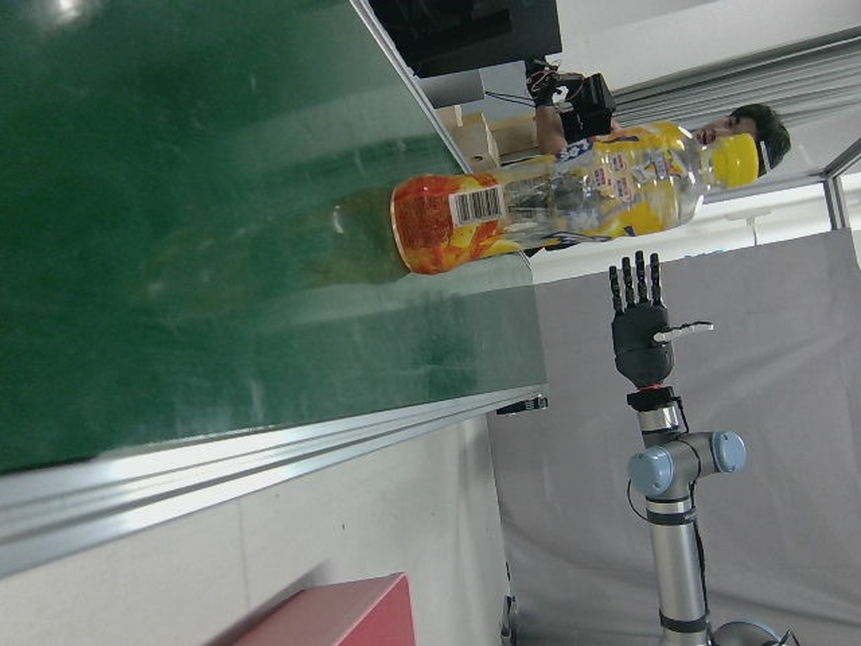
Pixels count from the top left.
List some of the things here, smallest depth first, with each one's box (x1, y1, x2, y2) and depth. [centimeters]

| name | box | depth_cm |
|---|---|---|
| yellow plastic bottle | [390, 122, 759, 273] | 38.0 |
| red box | [234, 573, 416, 646] | 61.1 |
| black monitor | [370, 0, 562, 78] | 109.3 |
| gray curtain | [490, 230, 861, 646] | 146.5 |

